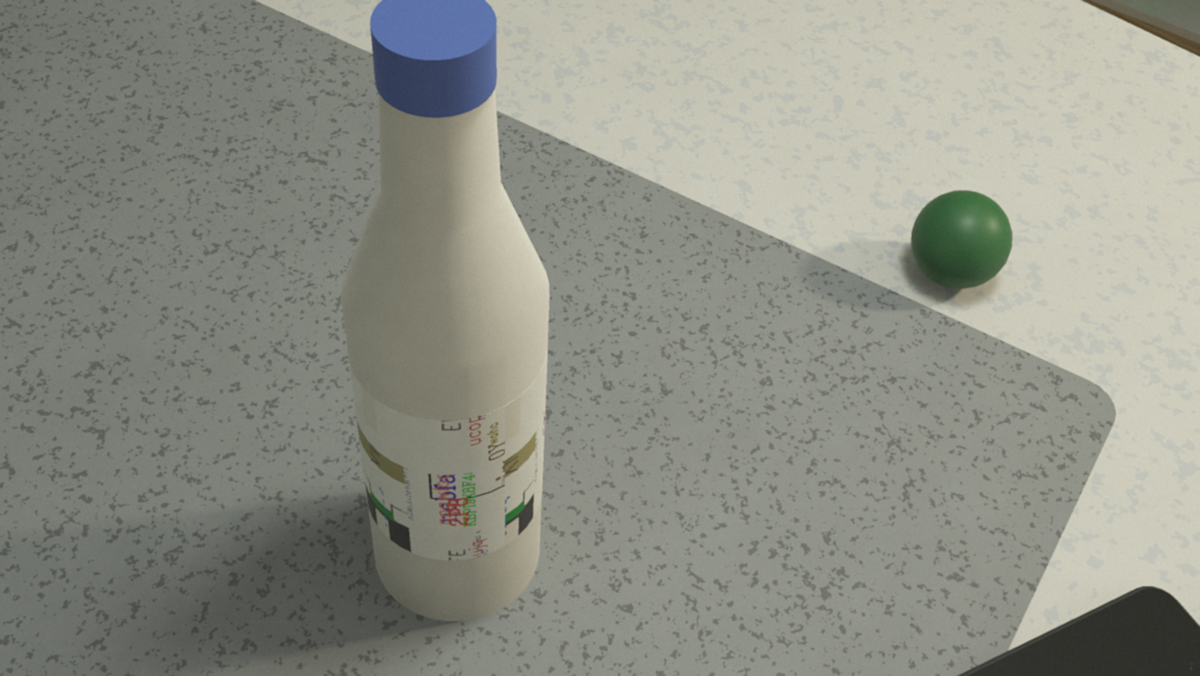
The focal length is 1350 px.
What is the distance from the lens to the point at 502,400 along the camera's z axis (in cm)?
39.1

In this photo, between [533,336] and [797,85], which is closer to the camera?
[533,336]

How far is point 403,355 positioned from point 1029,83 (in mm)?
449

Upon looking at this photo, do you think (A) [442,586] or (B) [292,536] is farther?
(B) [292,536]

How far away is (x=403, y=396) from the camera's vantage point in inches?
15.12

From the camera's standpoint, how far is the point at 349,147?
637mm

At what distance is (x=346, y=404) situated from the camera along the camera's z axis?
0.536 metres

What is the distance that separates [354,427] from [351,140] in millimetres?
171

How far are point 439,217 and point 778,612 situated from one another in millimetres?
216

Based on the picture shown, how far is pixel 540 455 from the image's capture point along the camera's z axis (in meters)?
0.440

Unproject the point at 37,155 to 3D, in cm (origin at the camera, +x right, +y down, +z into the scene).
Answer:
(-25.8, -8.3, 62.1)

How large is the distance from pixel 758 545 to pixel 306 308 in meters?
0.213

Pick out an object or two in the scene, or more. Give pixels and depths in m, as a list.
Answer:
- ball (962, 239): 0.568 m

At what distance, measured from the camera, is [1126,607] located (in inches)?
19.09

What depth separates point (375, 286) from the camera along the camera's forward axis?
1.205 feet

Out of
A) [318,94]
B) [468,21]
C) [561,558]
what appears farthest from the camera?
[318,94]

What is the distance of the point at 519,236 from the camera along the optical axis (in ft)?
1.225

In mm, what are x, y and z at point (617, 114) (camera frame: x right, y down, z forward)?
(9, -110, 665)
